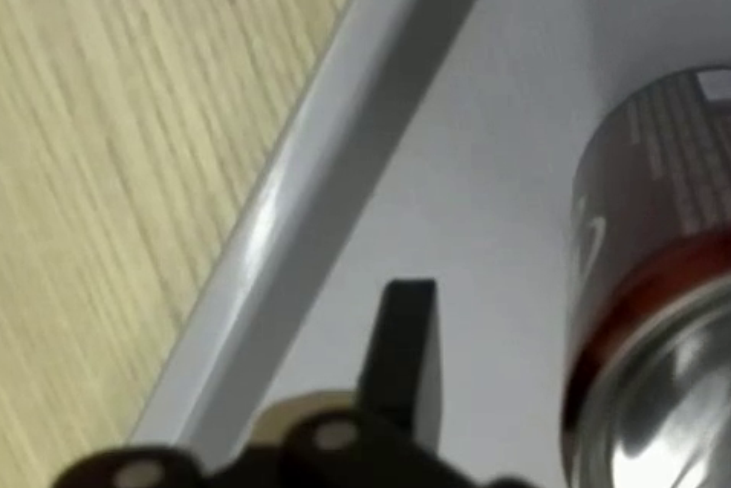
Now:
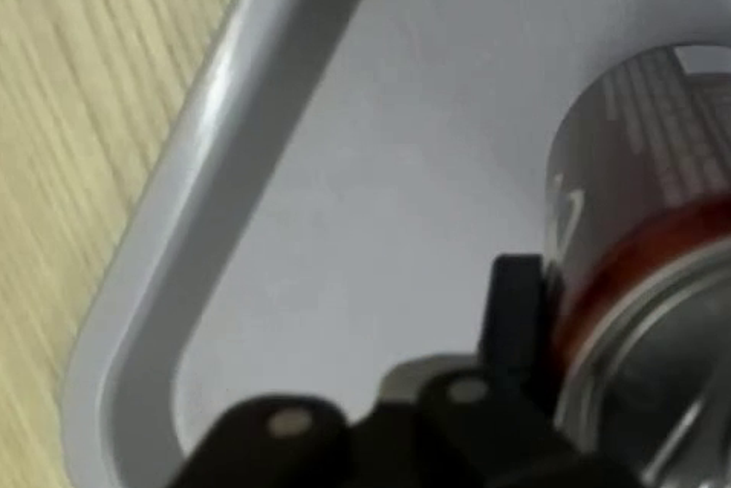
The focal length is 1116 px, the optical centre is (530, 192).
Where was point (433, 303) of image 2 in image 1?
[482, 417]
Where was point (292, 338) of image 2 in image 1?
hidden
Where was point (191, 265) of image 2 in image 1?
[239, 379]
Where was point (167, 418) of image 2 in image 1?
out of view
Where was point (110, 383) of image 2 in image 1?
out of view
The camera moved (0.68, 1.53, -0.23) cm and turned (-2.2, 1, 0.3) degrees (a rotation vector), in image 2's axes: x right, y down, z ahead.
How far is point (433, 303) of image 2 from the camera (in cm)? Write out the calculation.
Same point in image 1: (482, 417)
Lens distortion: small
Without the rotation = (482, 417) rotated by (2.2, -1, -0.3) degrees = (464, 373)
Shift in y = 373 - 303 = 70 px
Pixels from centre = 373 - 192 = 181 px
Depth = (focal length × move down - pixels from centre × move ahead) / shift = (1116 × 1.53 - 181 × (-0.23)) / 70 = (1707.48 - (-41.63)) / 70 = 1749.11 / 70 = 25.0 cm
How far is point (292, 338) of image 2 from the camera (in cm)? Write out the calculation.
Same point in image 1: hidden, so can't triangulate
Depth by eye ≈ 25.4 cm
